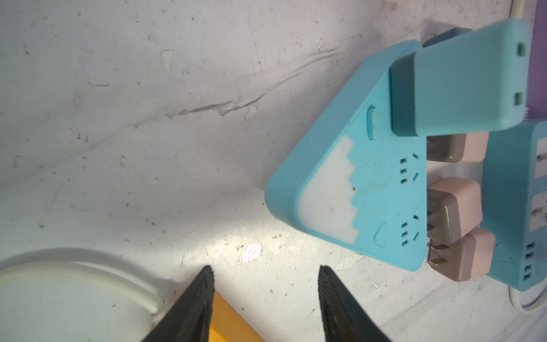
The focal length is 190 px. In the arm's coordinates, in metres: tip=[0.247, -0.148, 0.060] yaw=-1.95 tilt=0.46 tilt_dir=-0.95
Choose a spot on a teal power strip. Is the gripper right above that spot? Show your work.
Teal power strip: at (384, 232)
Going straight down, the gripper lands at: (251, 237)
Gap right in the image ≈ 0.078 m
Gap up in the image ≈ 0.010 m
Image right, in the arm's axes = (cos(yaw), sin(yaw)) = (cos(-1.95), sin(-1.95)) = (-0.370, -0.929)
Image up, in the arm's axes = (-sin(yaw), cos(yaw)) = (0.929, -0.370)
Move = gap right × image right + gap up × image up = 0.078 × (-0.370, -0.929) + 0.010 × (0.929, -0.370) = (-0.020, -0.076) m
Target = tip + move = (0.247, -0.148) + (-0.020, -0.076) = (0.227, -0.224) m
Distance to move = √((-0.020)² + (-0.076)²) = 0.079 m
Lined up (within 0.02 m)? 0.079 ≥ 0.02, so no
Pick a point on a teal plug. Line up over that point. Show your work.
Teal plug: at (458, 83)
Going straight down, the gripper lands at: (251, 237)
Gap right in the image ≈ 0.080 m
Gap up in the image ≈ 0.086 m
Image right, in the arm's axes = (cos(yaw), sin(yaw)) = (cos(-1.95), sin(-1.95)) = (-0.370, -0.929)
Image up, in the arm's axes = (-sin(yaw), cos(yaw)) = (0.929, -0.370)
Move = gap right × image right + gap up × image up = 0.080 × (-0.370, -0.929) + 0.086 × (0.929, -0.370) = (0.050, -0.106) m
Target = tip + move = (0.247, -0.148) + (0.050, -0.106) = (0.297, -0.254) m
Distance to move = √(0.050² + (-0.106)²) = 0.117 m
Lined up already (within 0.02 m)? 0.117 ≥ 0.02, so no
